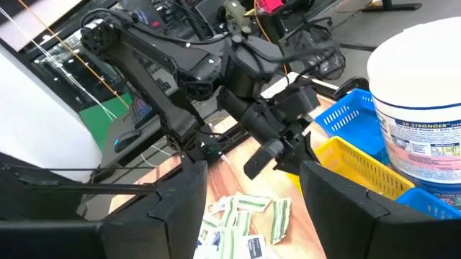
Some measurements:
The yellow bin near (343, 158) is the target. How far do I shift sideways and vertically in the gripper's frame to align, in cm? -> 18.4 cm right; 14.1 cm down
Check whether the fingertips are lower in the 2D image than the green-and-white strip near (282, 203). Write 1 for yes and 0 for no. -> 0
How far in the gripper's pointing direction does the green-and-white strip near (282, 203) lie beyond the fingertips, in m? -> 0.257 m
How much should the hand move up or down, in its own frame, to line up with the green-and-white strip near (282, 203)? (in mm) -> 223 mm down
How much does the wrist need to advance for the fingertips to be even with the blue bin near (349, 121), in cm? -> 37.0 cm
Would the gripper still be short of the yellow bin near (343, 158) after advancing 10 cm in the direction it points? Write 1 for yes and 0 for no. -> 1
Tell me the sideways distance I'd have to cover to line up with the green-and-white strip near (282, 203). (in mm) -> 77 mm right
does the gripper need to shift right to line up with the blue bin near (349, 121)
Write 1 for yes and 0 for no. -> 1
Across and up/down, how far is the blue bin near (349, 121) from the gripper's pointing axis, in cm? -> 23.1 cm right; 10.2 cm down
